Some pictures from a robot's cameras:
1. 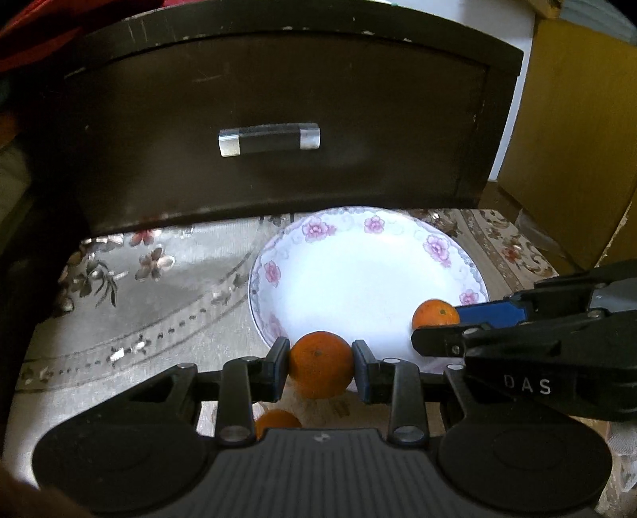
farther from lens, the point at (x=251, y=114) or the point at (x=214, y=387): point at (x=251, y=114)
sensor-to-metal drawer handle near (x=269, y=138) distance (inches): 9.2
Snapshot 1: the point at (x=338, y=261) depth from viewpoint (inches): 10.1
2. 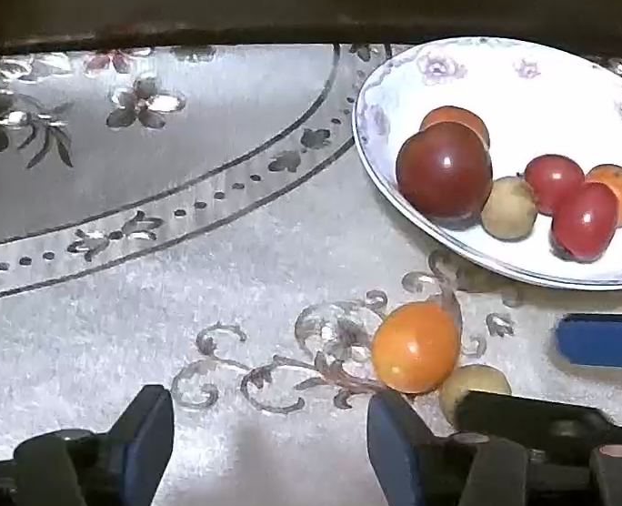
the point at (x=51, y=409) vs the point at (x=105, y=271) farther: point at (x=105, y=271)
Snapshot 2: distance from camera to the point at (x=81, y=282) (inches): 10.5
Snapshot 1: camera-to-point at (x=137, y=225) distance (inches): 11.0
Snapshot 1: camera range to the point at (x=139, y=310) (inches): 8.6
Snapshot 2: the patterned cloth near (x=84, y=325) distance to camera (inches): 9.9
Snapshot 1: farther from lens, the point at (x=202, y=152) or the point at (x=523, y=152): point at (x=523, y=152)
